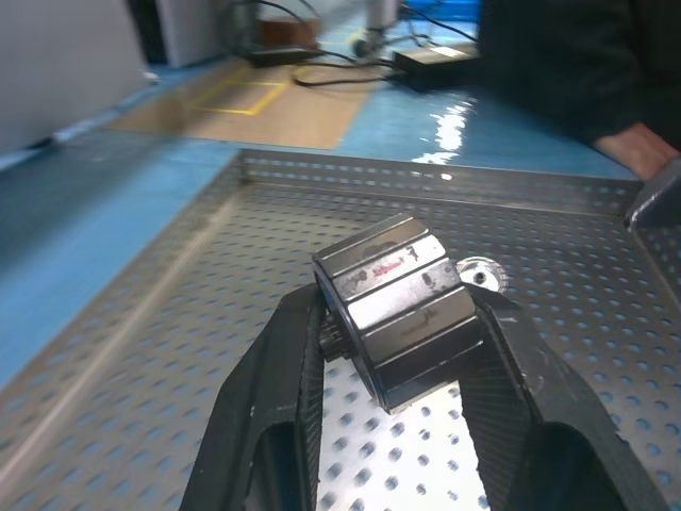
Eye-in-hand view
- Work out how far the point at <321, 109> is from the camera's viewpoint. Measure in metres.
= 0.650
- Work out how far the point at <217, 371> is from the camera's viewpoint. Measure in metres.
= 0.259
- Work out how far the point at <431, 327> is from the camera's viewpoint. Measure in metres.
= 0.076
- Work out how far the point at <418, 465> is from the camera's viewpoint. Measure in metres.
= 0.210
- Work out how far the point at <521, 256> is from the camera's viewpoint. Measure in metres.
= 0.346
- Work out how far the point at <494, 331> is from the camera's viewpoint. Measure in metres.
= 0.076
